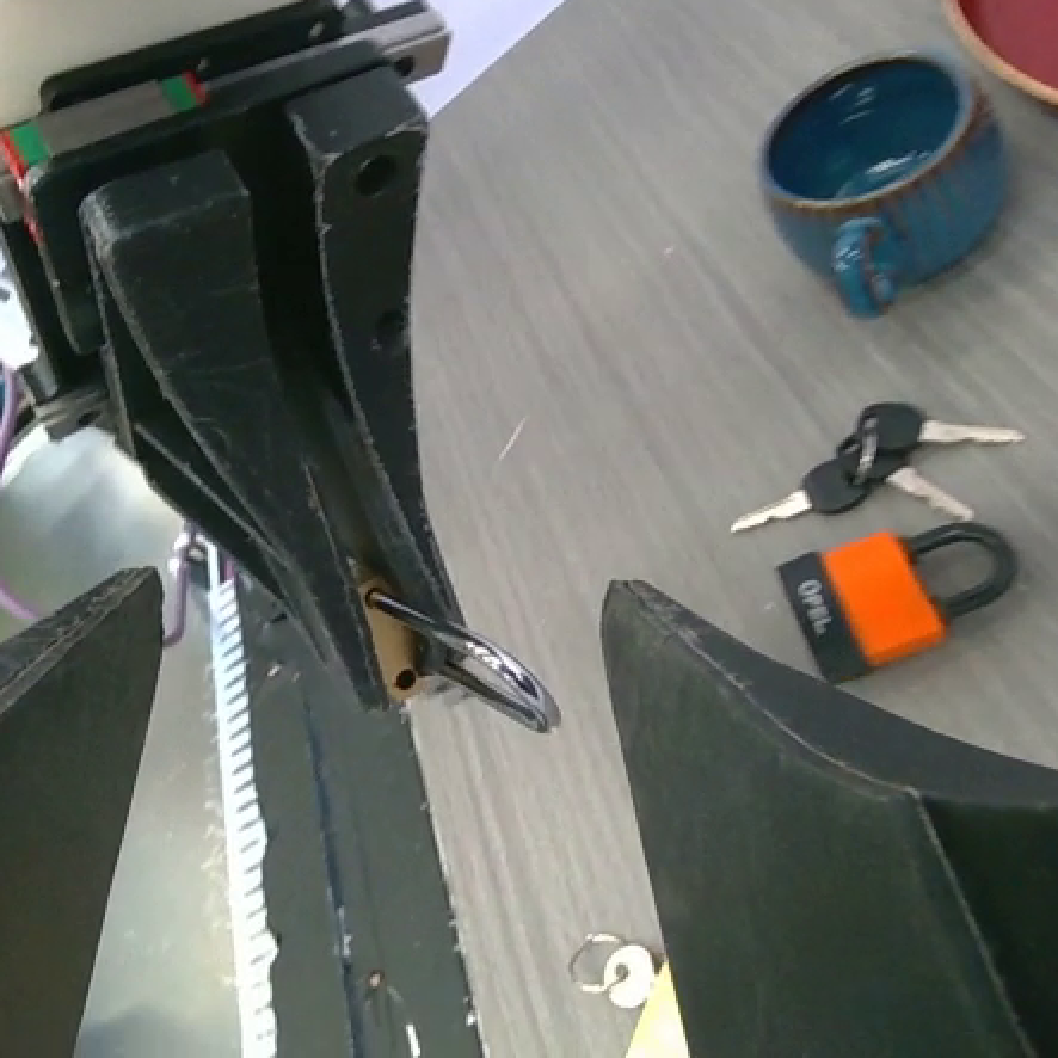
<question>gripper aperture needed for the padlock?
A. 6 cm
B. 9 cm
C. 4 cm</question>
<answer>C</answer>
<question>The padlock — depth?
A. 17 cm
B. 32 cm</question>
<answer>B</answer>
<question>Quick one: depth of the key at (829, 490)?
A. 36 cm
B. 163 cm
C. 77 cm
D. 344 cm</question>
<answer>A</answer>
